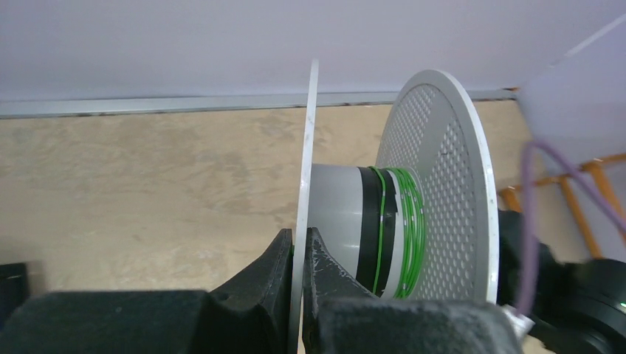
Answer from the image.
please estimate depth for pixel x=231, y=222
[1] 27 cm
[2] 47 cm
2
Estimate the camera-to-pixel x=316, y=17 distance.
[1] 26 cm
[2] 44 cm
2
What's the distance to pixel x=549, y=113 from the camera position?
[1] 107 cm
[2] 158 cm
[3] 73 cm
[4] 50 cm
3
